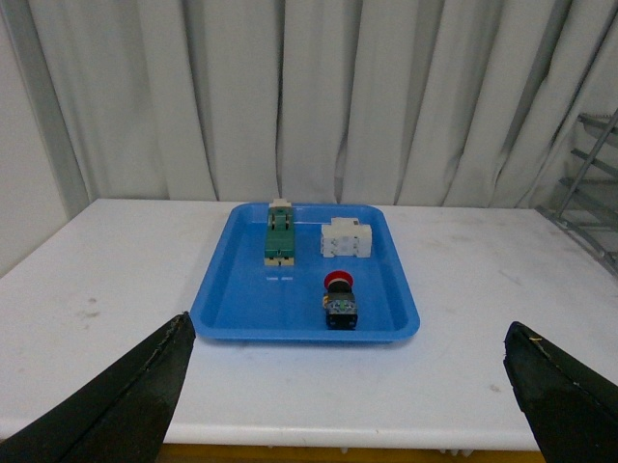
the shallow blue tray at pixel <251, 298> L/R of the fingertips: Left.
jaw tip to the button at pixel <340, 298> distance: 36.6 centimetres.
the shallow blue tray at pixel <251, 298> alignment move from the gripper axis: 8.4 centimetres to the left, 25.6 centimetres down.
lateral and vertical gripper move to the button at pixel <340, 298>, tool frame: 3.0 centimetres to the right, 22.6 centimetres down.
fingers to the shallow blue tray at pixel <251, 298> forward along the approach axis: 32.4 centimetres.
